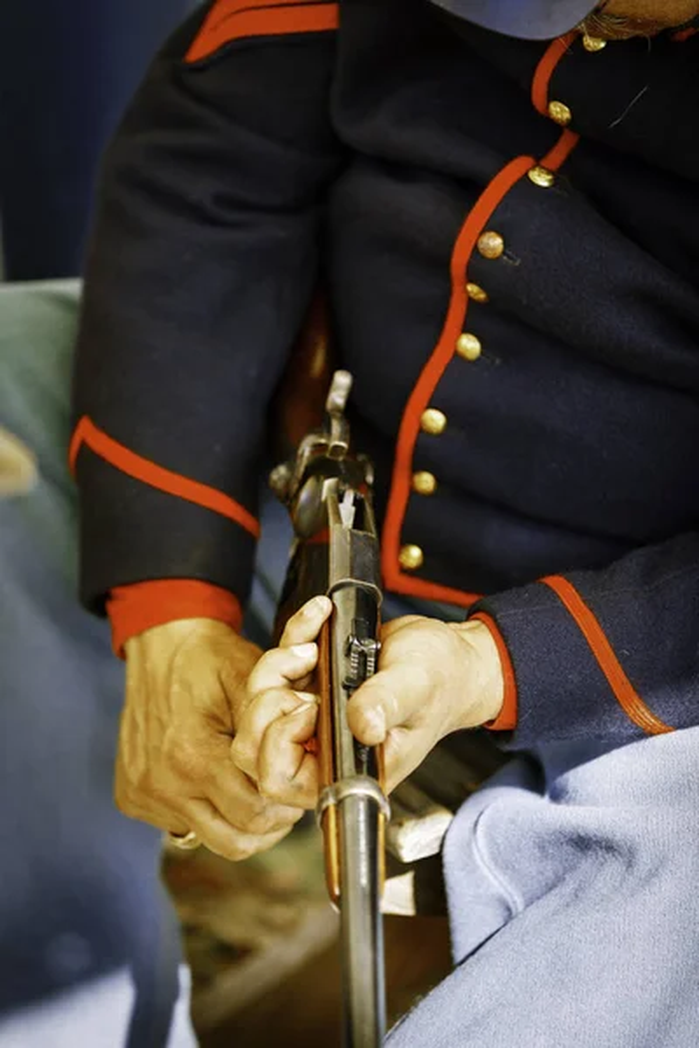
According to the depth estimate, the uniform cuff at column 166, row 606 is 40.8 inches from the camera.
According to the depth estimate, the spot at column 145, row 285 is 43.0 inches from the camera.
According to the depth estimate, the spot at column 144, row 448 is 42.2 inches from the camera.
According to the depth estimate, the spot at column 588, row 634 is 36.4 inches from the camera.
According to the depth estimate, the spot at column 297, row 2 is 42.5 inches from the camera.
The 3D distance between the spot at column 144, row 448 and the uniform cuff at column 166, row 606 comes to 3.9 inches.
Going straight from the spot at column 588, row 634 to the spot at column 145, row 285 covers 14.1 inches.
